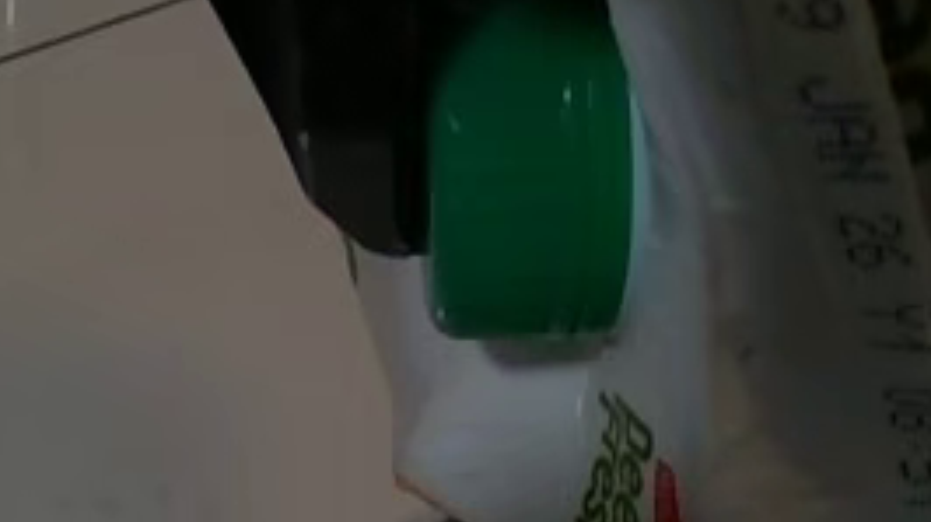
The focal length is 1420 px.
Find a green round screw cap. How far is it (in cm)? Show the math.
Pixel: (523, 176)
Edge pixels: (428, 166), (635, 166)
Size in the image = 635 - 428 = 207 px
Actual size ~ 1.2 cm
Distance = focal length * actual size / size in the image = 1420 * 1.2 / 207 = 8.2 cm
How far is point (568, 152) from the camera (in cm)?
8.0
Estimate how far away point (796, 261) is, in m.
0.076
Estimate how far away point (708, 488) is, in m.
0.091
